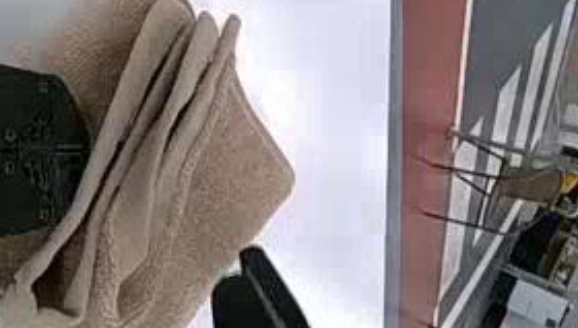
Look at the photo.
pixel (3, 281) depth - 21 centimetres
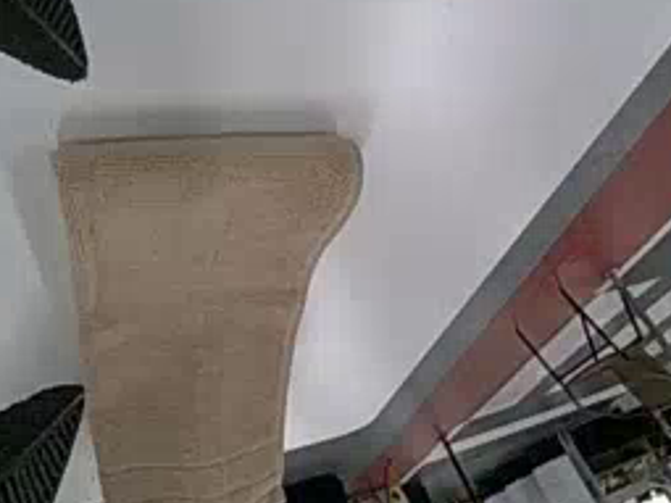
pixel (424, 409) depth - 456 centimetres
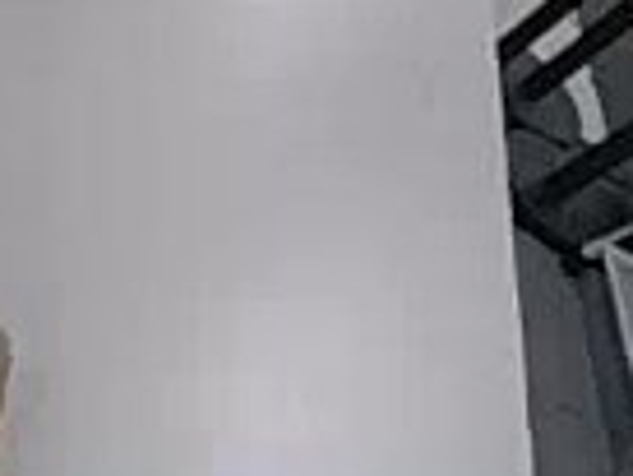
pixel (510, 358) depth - 51 centimetres
